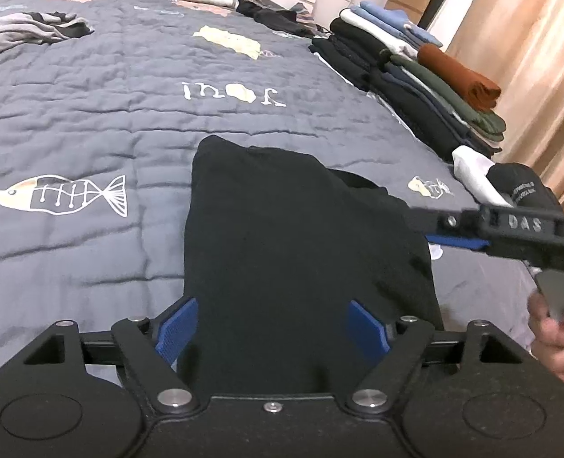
### The spot at (246, 345) — depth?
~0.198 metres

### The spot at (257, 302) — depth?
~0.224 metres

### The spot at (111, 3) — depth?
~0.796 metres

### The spot at (135, 131) — depth?
~0.362 metres

### The spot at (45, 221) — depth?
~0.227 metres

### The spot at (107, 284) — depth?
~0.219 metres

### What's the distance to the spot at (304, 41) from the camera position?
~1.141 metres

